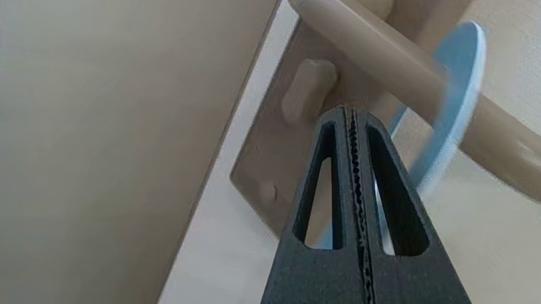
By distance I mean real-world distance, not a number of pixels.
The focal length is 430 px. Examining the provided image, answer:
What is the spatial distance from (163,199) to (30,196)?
221mm

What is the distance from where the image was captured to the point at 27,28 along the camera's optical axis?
557mm

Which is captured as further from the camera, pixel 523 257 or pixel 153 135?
pixel 153 135

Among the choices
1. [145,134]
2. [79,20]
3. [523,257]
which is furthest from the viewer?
[145,134]

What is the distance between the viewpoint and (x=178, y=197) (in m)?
0.859

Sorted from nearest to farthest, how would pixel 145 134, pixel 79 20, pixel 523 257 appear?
pixel 523 257, pixel 79 20, pixel 145 134

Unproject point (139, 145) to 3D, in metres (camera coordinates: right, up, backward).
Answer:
(-0.220, 0.011, -0.743)

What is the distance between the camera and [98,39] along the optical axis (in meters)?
0.602

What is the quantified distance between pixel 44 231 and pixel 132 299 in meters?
0.306

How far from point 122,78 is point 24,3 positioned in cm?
15.7

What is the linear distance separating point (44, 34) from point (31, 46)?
0.074 ft

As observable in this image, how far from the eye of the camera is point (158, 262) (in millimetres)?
954

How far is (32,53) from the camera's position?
22.80 inches

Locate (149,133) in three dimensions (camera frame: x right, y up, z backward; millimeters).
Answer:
(-203, 31, -737)

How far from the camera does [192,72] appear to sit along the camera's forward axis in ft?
2.287

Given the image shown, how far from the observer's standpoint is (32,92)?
0.613 m

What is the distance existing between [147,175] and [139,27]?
0.282 meters

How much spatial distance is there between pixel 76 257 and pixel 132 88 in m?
0.373

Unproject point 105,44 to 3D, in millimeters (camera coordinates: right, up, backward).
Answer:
(-228, 150, -609)

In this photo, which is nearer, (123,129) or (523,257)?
(523,257)

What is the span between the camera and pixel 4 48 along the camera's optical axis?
56.1cm

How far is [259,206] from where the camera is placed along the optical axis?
279 mm
